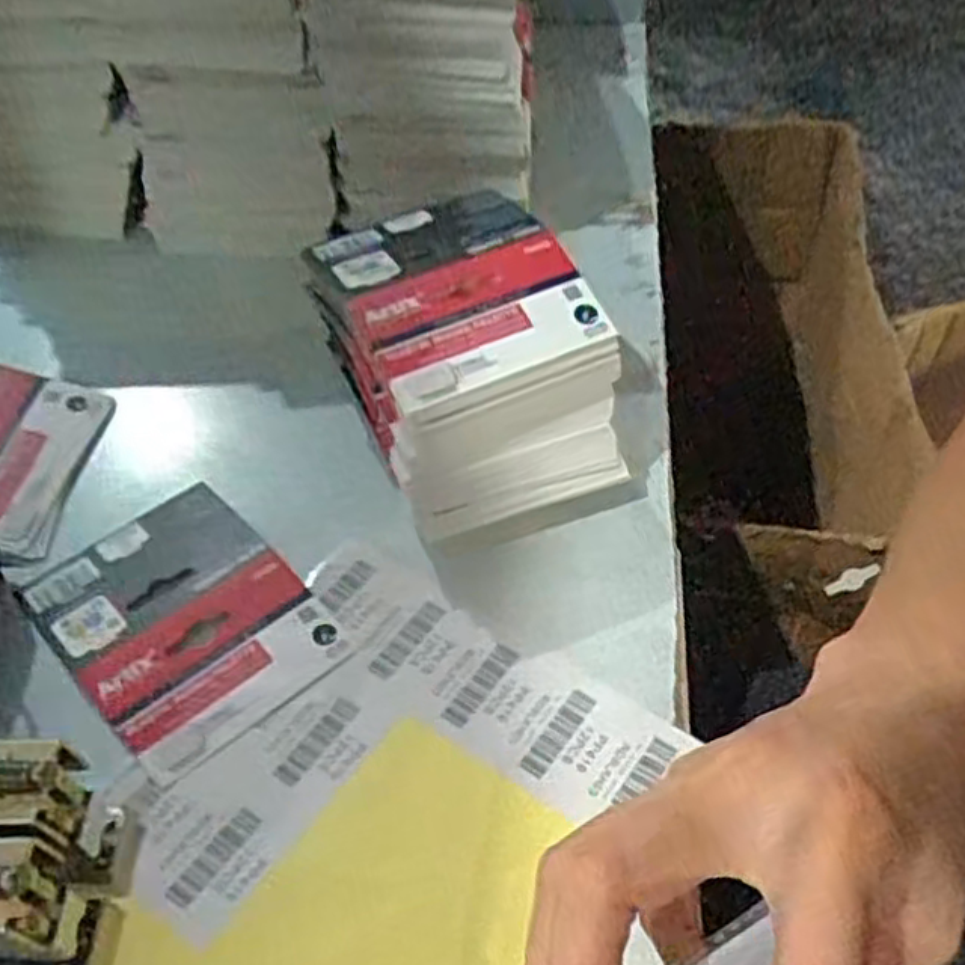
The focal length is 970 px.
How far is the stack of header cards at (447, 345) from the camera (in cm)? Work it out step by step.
Edges: (422, 206), (535, 512)
Real size ≈ 15.5 cm
Apparent size = √((535 − 422)² + (512 − 206)²) = 326 px
Depth = focal length × real size ÷ apparent size = 970 × 15.5 ÷ 326 = 46.1 cm
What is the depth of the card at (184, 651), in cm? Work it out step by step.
Edges: (83, 697), (284, 557)
Real size ≈ 10.8 cm
Apparent size = √((284 − 83)² + (697 − 557)²) = 245 px
Depth = focal length × real size ÷ apparent size = 970 × 10.8 ÷ 245 = 42.8 cm
